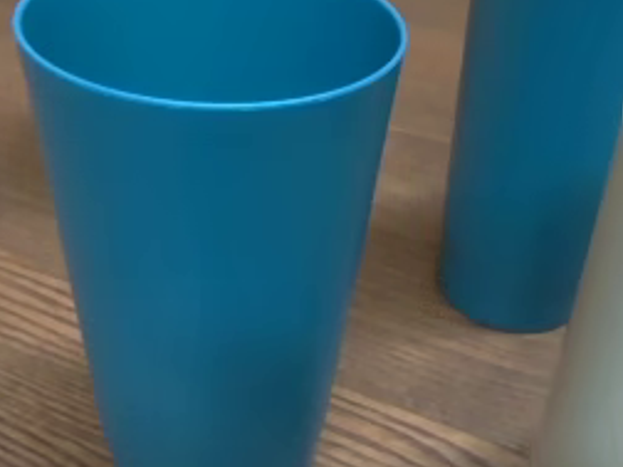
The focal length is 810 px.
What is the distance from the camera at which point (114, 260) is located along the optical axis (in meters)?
0.185

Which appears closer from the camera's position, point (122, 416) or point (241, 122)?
point (241, 122)

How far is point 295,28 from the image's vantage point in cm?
22.7

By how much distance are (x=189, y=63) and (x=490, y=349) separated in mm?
183

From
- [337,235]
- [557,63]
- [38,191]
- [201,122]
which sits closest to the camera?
[201,122]

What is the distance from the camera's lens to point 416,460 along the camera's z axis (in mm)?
294

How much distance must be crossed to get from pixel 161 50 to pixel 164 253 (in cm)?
8.0

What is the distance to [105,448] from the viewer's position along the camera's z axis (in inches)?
11.49

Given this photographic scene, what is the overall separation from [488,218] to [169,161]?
0.188m

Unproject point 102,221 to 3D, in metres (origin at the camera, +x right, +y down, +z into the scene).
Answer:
(-0.045, -0.003, 0.180)

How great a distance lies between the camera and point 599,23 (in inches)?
10.10

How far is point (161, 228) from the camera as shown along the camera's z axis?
0.573ft

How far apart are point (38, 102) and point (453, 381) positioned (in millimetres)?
211

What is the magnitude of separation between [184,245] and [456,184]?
0.183 metres

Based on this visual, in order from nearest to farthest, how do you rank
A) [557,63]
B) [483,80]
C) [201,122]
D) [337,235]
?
[201,122] < [337,235] < [557,63] < [483,80]

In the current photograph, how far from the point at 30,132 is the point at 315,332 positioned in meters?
0.299

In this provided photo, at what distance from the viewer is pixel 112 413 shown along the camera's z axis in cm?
23.1

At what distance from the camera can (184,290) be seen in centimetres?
18.5

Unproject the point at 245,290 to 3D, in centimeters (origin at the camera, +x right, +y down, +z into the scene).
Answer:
(-1.5, 1.3, 18.7)

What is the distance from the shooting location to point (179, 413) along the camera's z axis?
215mm

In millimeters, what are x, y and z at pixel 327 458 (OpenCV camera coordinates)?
(6, 81, 293)

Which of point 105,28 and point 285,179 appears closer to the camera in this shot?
point 285,179

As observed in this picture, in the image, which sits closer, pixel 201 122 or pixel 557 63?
pixel 201 122
